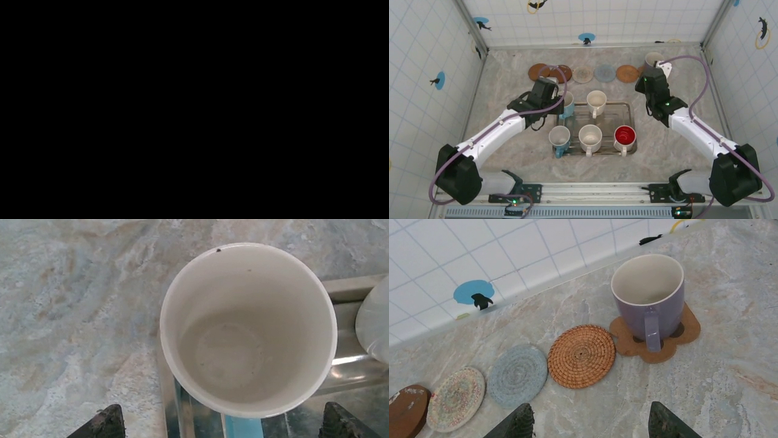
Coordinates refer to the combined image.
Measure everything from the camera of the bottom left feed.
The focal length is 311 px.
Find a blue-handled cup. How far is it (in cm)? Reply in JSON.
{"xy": [248, 330], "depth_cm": 24.8}
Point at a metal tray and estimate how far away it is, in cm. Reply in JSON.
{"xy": [345, 288], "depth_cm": 25.5}
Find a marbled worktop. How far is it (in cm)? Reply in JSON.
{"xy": [62, 304], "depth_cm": 24.1}
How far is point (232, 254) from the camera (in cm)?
15.7
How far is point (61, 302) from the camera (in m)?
0.241
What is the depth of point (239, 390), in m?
0.231
